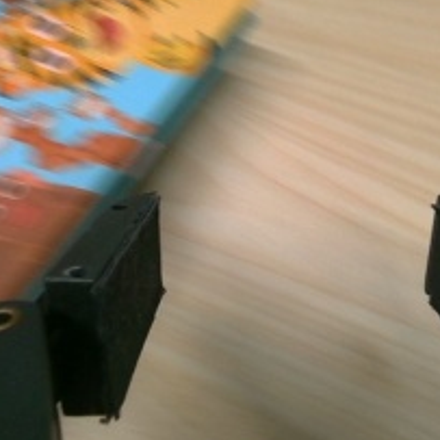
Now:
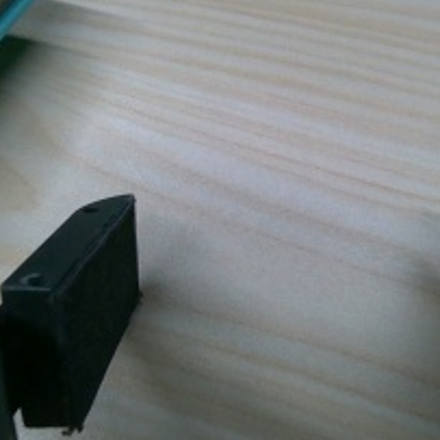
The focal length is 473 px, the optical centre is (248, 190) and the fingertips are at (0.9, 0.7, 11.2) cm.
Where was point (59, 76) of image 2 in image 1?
[244, 104]
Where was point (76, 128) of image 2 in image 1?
[259, 147]
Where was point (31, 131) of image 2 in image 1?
[223, 147]
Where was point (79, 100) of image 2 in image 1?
[261, 125]
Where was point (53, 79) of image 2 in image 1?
[239, 105]
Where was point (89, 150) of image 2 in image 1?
[271, 167]
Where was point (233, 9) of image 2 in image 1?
[383, 62]
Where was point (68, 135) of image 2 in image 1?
[253, 153]
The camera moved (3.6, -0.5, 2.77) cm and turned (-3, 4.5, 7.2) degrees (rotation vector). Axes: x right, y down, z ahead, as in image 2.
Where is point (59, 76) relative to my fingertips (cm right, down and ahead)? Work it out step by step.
Match in image 1: (244, 104)
Lens distortion: small
Corrected for the turn = (244, 104) rotated by (3, -4.5, -7.2) degrees = (194, 81)
Parallax in x = 194 - 59 = 135 px
Pixels from centre = 194 - 248 = -54 px
Depth = (focal length · move right - pixels from centre · move ahead) / parallax = (473 · 3.6 - (-54) · 2.77) / 135 = (1702.8 - (-149.58)) / 135 = 1852.38 / 135 = 13.7 cm
Right of the camera = (x - centre x) · depth / focal length = (59 - 248) · 13.7 / 473 = -5.5 cm
Down from the camera = (y - centre y) · depth / focal length = (76 - 190) · 13.7 / 473 = -3.3 cm
Offset = (right, down, depth) - fingertips = (-5.5, -3.3, 13.7) - (0.9, 0.7, 11.2) = (-6.4, -4.0, 2.5) cm
If I closed now, would that point be between the fingertips? no
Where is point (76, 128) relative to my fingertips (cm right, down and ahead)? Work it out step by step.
Match in image 1: (259, 147)
Lens distortion: small
Corrected for the turn = (259, 147) rotated by (3, -4.5, -7.2) degrees = (215, 123)
Parallax in x = 215 - 76 = 139 px
Pixels from centre = 215 - 248 = -33 px
Depth = (focal length · move right - pixels from centre · move ahead) / parallax = (473 · 3.6 - (-33) · 2.77) / 139 = (1702.8 - (-91.41)) / 139 = 1794.21 / 139 = 12.9 cm
Right of the camera = (x - centre x) · depth / focal length = (76 - 248) · 12.9 / 473 = -4.7 cm
Down from the camera = (y - centre y) · depth / focal length = (128 - 190) · 12.9 / 473 = -1.7 cm
Offset = (right, down, depth) - fingertips = (-4.7, -1.7, 12.9) - (0.9, 0.7, 11.2) = (-5.6, -2.4, 1.7) cm
If I closed now, would that point be between the fingertips? no
